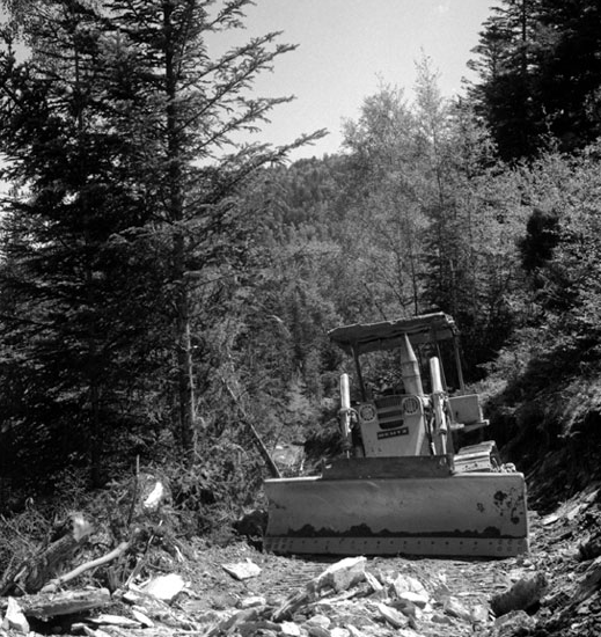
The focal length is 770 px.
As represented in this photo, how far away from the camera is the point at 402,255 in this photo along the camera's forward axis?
23.8m

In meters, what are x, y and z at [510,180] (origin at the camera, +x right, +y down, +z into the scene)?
(5.57, -3.67, 20.36)

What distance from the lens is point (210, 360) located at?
1077 cm

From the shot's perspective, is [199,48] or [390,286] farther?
[390,286]

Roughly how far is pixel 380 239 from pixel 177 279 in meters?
15.1

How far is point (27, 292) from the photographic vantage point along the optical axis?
10588mm

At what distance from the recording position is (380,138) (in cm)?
2963

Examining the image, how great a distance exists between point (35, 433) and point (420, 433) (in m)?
5.17

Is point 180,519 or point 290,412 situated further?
point 290,412

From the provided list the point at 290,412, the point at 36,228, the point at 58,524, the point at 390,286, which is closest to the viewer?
the point at 58,524

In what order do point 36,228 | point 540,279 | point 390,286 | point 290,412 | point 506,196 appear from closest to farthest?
1. point 36,228
2. point 290,412
3. point 540,279
4. point 506,196
5. point 390,286

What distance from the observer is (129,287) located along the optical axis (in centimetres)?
1012

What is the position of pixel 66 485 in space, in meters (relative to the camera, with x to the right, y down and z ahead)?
(-3.05, 2.18, 10.08)

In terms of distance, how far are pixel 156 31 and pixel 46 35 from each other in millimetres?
1909

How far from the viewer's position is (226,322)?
1084 cm

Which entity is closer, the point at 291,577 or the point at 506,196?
the point at 291,577

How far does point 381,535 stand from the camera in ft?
28.2

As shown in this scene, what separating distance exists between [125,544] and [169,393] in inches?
137

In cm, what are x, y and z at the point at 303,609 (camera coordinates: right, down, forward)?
(3, 219, 582)

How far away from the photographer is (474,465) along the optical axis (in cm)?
947

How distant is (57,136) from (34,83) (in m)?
0.82

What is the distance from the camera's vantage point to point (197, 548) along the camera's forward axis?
8.92 meters

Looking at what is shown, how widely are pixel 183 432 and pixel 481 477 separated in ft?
13.7
